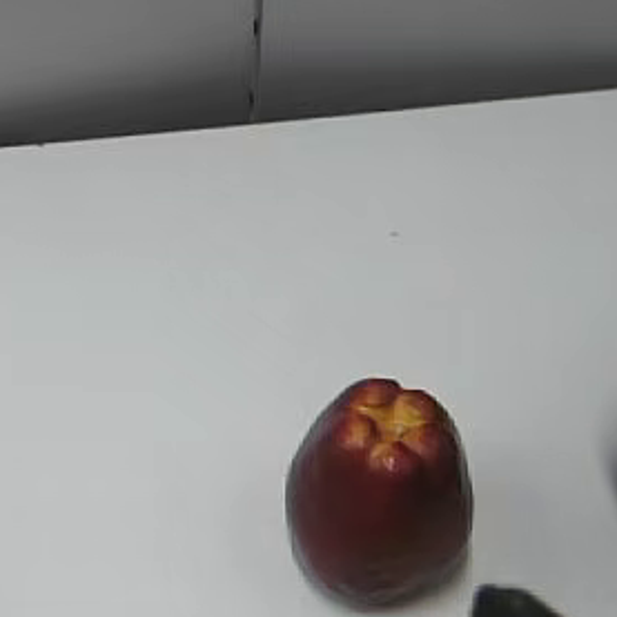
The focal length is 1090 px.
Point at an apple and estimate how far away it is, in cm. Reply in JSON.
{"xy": [377, 493], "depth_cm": 38.7}
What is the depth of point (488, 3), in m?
0.570
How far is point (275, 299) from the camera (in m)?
0.526
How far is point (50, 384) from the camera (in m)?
0.504
